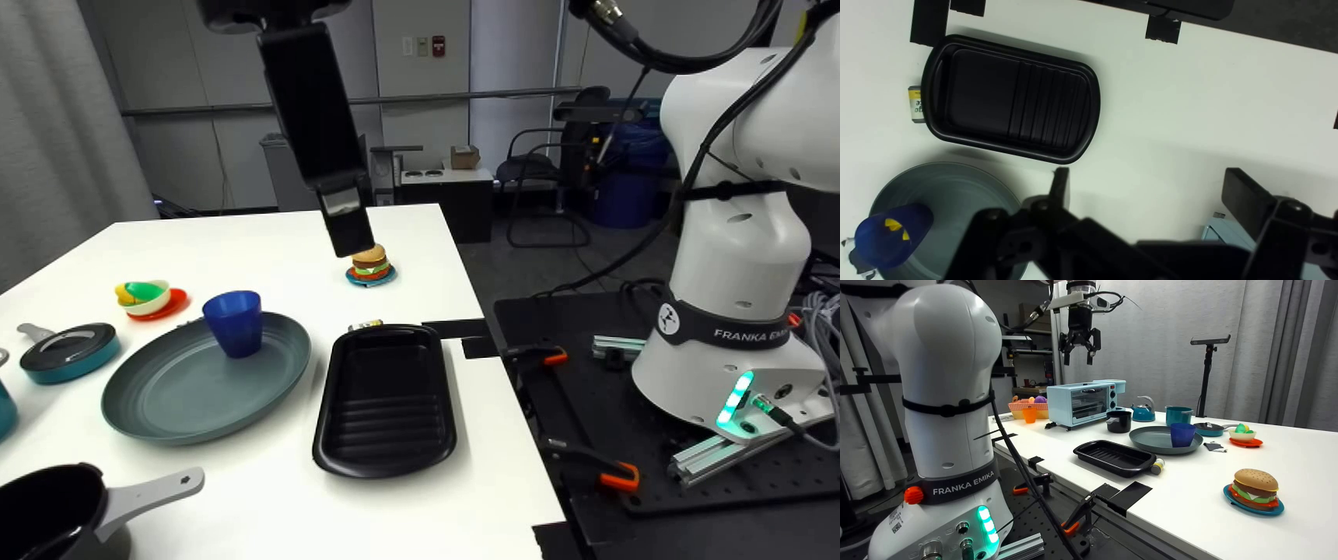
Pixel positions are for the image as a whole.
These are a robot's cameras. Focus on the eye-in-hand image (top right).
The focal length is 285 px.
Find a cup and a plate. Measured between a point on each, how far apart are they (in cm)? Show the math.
Cup: at (876, 243), depth ≈ 38.6 cm
Plate: at (960, 195), depth ≈ 46.0 cm
Difference across the image ≈ 9.5 cm
Depth difference = 46.0 − 38.6 = 7.4 cm
Straight-line distance = √(difference across the image² + depth difference²) = √(9.5² + 7.4²) = 12.0 cm
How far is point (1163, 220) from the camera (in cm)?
48.1
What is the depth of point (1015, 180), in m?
0.464
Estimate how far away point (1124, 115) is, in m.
0.449
